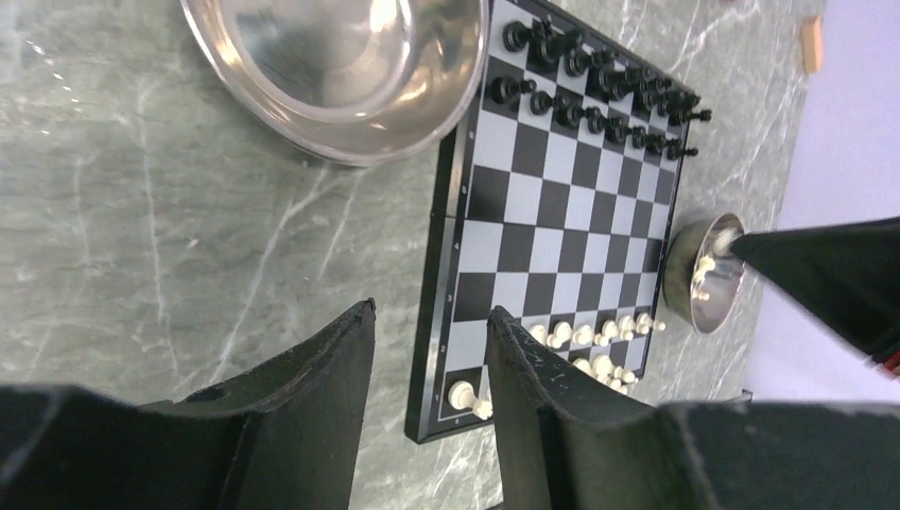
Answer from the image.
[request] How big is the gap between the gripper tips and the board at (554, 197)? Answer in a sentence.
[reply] From the fingertips, the distance to the board at (554, 197) comes to 199 mm.
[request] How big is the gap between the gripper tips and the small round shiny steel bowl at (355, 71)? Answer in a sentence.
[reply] From the fingertips, the distance to the small round shiny steel bowl at (355, 71) comes to 143 mm.
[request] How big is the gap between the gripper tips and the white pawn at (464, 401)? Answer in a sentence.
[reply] From the fingertips, the distance to the white pawn at (464, 401) comes to 157 mm.
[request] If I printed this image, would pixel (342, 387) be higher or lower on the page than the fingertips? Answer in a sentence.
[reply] Pixel (342, 387) is lower in the image.
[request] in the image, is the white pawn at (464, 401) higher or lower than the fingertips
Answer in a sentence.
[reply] In the image, the white pawn at (464, 401) appears lower than the fingertips.
